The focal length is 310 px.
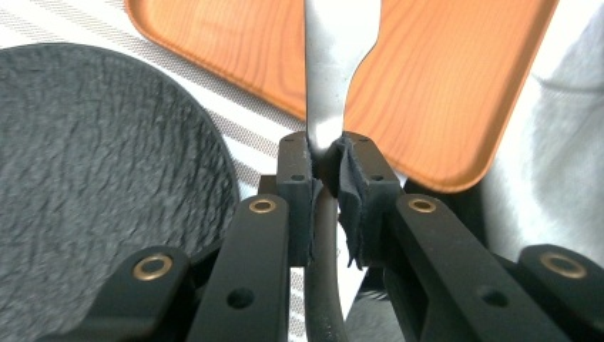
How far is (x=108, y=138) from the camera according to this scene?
0.188 meters

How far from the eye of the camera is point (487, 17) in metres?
0.231

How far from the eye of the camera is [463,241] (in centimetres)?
6.3

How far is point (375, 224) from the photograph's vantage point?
83mm

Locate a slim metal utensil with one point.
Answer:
(335, 64)

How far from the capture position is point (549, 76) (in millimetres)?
266

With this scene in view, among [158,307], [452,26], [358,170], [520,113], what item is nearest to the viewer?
[158,307]

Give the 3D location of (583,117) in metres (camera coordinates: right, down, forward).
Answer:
(0.234, -0.045, 0.255)

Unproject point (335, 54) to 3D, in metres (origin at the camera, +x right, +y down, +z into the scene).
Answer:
(0.010, -0.035, 0.094)

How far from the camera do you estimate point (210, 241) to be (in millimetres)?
180

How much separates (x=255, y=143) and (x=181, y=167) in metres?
0.049

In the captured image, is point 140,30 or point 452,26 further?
point 452,26

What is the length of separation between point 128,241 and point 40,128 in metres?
0.087

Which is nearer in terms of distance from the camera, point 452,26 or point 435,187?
point 435,187

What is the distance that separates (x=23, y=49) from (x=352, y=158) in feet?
0.683

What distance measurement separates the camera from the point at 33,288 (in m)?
0.176

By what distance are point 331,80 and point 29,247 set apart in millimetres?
201

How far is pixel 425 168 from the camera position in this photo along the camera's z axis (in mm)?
212
